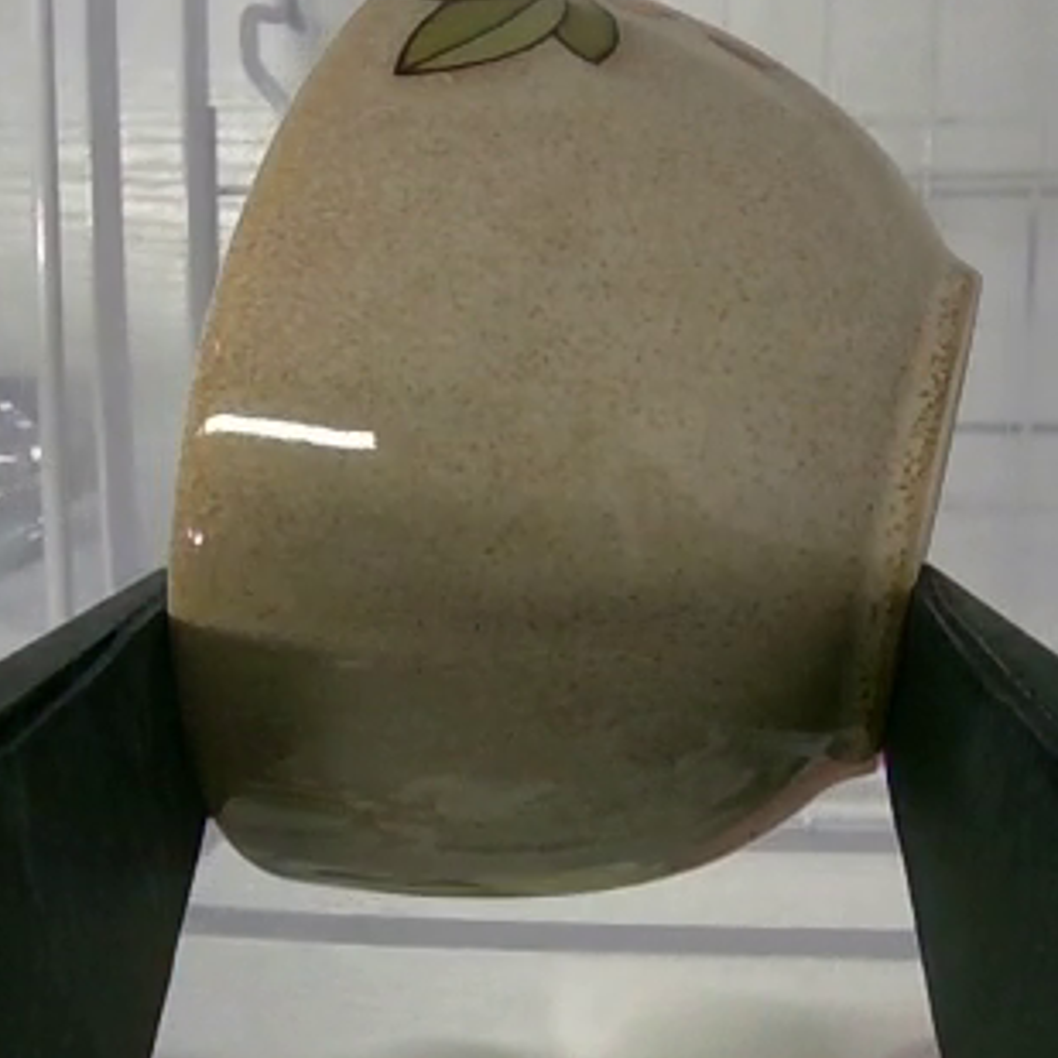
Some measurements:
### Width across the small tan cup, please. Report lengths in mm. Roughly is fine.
68

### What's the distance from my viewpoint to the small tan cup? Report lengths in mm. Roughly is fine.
117

